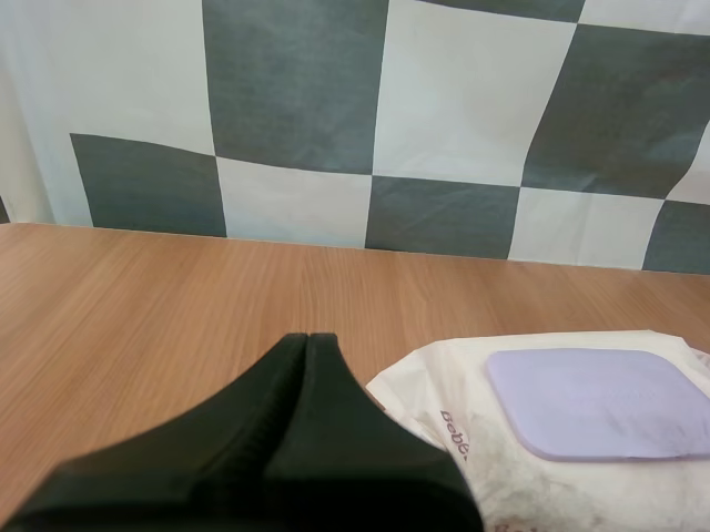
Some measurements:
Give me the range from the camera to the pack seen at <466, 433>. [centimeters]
It's 20.4 cm away.

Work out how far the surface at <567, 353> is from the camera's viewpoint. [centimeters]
23.5 cm, roughly.

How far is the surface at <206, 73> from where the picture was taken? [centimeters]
38.1 cm.

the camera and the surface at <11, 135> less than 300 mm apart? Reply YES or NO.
NO

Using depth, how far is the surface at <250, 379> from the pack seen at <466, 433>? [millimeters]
About 144 mm.

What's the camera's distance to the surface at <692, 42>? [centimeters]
It's roughly 35.4 cm from the lens.

